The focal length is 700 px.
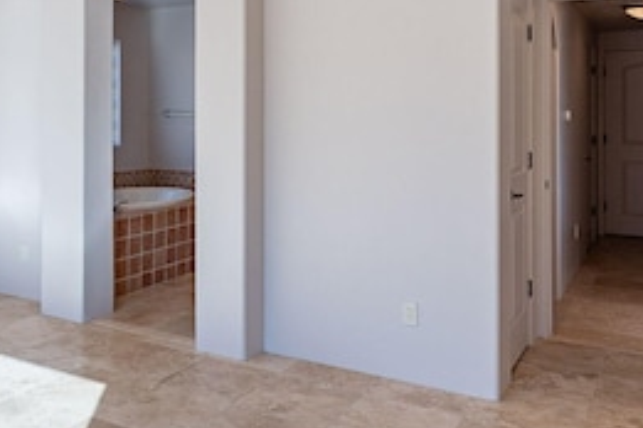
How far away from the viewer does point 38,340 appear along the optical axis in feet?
13.1

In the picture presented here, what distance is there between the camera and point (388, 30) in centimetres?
348

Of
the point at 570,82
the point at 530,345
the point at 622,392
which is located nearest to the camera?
the point at 622,392

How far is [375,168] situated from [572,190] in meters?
2.97

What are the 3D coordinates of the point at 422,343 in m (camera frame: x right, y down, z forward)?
(0.46, 0.60, 3.63)

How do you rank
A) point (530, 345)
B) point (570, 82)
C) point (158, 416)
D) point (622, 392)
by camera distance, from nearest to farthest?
point (158, 416) → point (622, 392) → point (530, 345) → point (570, 82)

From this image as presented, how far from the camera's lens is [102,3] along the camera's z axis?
419 centimetres

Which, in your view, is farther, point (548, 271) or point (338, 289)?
point (548, 271)

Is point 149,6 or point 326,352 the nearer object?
point 326,352

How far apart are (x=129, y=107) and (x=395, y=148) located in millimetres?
3936

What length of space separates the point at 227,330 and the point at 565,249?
2.96 m

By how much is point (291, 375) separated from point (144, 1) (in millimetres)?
4079

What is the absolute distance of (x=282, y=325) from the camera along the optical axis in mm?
3928

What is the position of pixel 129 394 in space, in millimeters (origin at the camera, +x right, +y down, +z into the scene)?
(-917, 834, 3325)

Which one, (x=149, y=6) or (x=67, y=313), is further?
(x=149, y=6)

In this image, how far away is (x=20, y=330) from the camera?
13.6 ft

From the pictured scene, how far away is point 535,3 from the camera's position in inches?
167

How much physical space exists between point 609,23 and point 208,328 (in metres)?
5.62

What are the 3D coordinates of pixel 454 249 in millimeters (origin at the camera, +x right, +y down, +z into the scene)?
(599, 144, 3503)

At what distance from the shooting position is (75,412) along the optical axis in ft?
10.2

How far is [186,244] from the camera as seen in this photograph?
5.67m

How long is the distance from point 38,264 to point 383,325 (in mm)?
2537

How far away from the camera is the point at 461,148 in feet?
11.2
